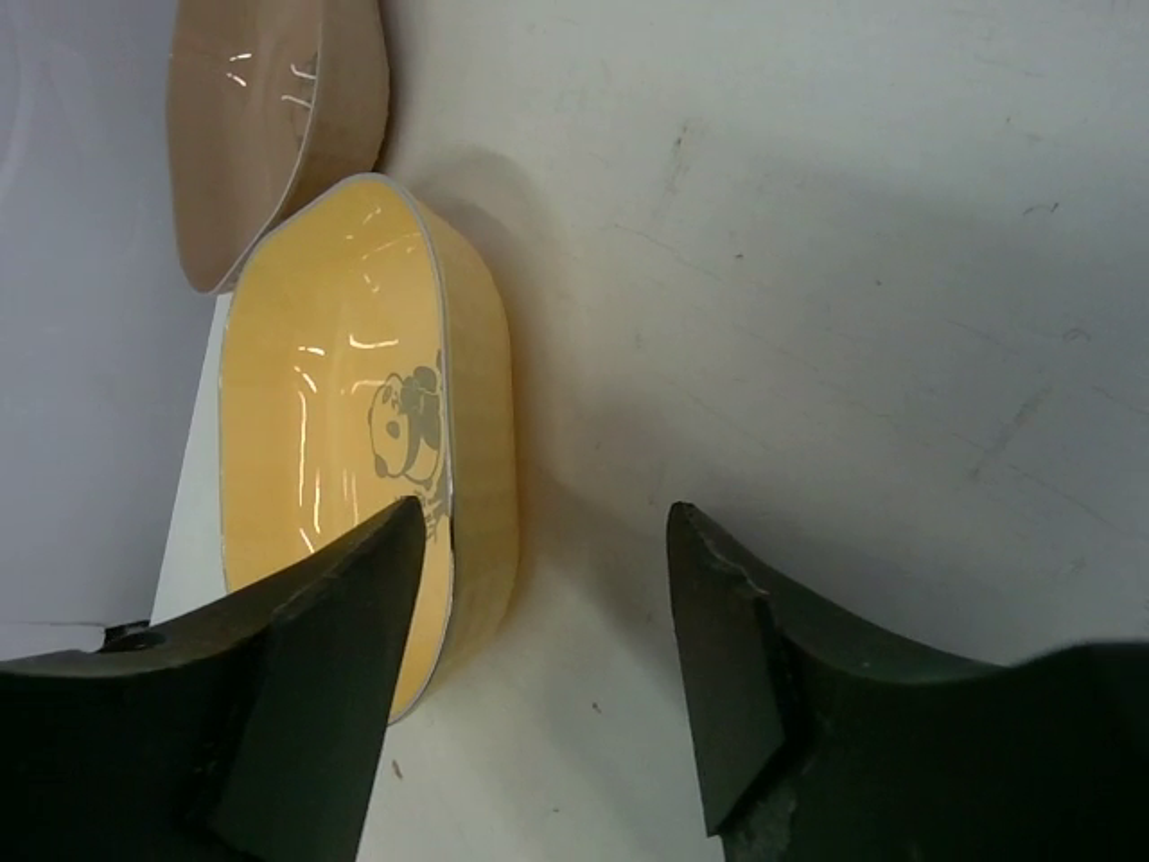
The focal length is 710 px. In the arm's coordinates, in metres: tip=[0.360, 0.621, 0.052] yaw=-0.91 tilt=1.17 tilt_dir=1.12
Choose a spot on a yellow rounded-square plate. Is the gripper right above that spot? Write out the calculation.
Yellow rounded-square plate: at (343, 451)
Spot straight below the gripper: (608, 518)
Offset right in the image ~ -0.111 m
Offset up in the image ~ 0.020 m
Image right, in the arm's axes = (cos(yaw), sin(yaw)) = (cos(-0.91), sin(-0.91)) = (0.614, -0.790)
Image up, in the arm's axes = (-sin(yaw), cos(yaw)) = (0.790, 0.614)
Move = offset right * image right + offset up * image up = -0.111 * (0.614, -0.790) + 0.020 * (0.790, 0.614) = (-0.052, 0.100) m
Goal = tip + move = (0.360, 0.621) + (-0.052, 0.100) = (0.308, 0.721) m
Distance to move = sqrt((-0.052)**2 + 0.100**2) = 0.113 m
Lined up (within 0.02 m)? 0.113 >= 0.02, so no
